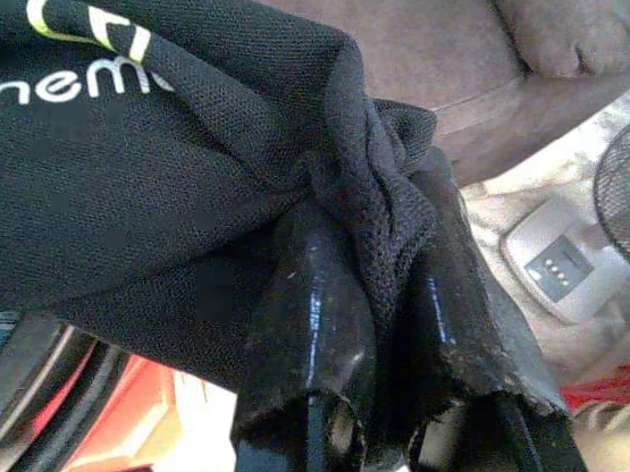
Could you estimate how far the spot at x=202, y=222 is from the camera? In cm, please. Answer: About 9.5cm.
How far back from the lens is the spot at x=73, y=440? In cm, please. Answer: About 19.5cm.
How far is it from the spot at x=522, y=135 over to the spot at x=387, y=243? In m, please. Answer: About 0.636m.
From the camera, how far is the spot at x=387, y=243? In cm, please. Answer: About 6.2cm.
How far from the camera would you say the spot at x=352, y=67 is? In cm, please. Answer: About 8.9cm.
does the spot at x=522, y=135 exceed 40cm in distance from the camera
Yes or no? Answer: Yes.
